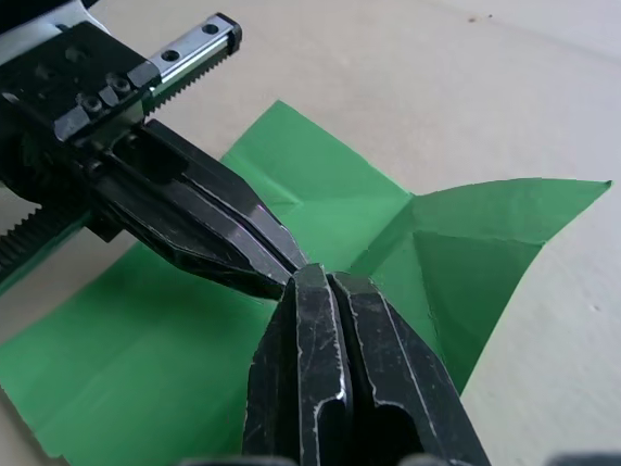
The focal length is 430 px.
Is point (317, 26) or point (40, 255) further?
point (317, 26)

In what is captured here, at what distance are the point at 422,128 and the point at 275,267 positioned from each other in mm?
101

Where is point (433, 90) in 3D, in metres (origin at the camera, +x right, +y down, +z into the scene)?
(0.056, -0.065, 0.196)

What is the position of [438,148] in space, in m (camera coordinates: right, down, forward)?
(0.052, -0.034, 0.174)

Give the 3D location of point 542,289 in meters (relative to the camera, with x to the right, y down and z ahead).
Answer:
(0.071, 0.017, 0.131)

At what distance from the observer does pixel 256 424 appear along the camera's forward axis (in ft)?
0.193

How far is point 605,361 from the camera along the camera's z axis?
0.124 metres

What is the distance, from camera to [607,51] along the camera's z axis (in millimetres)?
191

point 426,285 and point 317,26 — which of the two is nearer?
point 426,285

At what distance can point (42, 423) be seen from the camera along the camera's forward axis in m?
0.137

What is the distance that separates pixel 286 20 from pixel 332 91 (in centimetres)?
7.2

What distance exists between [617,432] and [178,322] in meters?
0.136

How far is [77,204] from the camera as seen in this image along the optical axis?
5.30 inches

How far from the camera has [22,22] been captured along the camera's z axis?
118 millimetres

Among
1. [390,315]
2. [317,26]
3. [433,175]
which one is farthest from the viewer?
[317,26]

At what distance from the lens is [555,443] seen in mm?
116

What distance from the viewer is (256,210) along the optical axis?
0.127 m

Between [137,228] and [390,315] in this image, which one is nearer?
[390,315]

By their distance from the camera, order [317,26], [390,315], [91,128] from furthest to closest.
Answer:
[317,26] > [91,128] > [390,315]

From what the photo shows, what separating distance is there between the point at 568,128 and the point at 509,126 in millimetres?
21

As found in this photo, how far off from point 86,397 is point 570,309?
15.7 cm

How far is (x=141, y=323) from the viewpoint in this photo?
152 millimetres

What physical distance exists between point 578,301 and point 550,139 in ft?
0.223
